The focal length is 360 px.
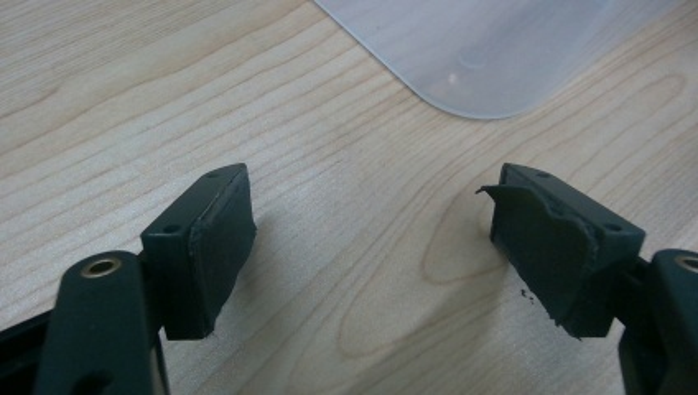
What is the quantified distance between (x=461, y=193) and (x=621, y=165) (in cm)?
5.6

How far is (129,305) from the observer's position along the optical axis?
0.056 meters

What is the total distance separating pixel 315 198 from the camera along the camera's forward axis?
0.112m

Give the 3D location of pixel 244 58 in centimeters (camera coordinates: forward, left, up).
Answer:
(13.5, 4.0, 5.3)

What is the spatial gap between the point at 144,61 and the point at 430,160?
112mm

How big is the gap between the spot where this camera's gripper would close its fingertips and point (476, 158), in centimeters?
3.6

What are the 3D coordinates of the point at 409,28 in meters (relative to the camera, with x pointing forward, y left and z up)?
(0.142, -0.024, 0.067)

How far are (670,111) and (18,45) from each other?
0.244 metres

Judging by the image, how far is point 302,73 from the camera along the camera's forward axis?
5.20 inches

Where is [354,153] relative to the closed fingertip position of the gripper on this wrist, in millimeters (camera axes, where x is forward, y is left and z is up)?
(7, 8, 16)

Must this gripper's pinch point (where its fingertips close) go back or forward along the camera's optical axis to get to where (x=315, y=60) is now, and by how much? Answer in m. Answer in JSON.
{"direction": "forward", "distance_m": 0.023}

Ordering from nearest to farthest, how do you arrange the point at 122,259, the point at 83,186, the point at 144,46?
the point at 122,259
the point at 83,186
the point at 144,46

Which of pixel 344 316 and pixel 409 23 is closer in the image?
pixel 344 316

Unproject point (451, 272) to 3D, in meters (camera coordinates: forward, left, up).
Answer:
(0.103, -0.030, -0.021)

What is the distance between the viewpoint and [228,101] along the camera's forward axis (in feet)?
0.415

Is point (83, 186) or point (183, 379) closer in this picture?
point (183, 379)

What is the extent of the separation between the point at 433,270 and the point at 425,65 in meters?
0.078

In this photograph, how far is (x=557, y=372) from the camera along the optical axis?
3.63 inches

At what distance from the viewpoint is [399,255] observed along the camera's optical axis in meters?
0.105

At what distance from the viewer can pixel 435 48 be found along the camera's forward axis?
0.451 ft

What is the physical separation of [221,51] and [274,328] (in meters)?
0.103

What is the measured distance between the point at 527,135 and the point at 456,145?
2.6cm

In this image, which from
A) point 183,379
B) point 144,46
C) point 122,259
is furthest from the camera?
point 144,46

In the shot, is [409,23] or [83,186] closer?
[83,186]

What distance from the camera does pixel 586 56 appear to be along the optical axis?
137 mm

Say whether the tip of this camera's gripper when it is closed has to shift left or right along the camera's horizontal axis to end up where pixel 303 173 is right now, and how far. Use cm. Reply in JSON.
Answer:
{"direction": "left", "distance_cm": 2.5}

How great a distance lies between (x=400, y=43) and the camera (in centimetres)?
13.8
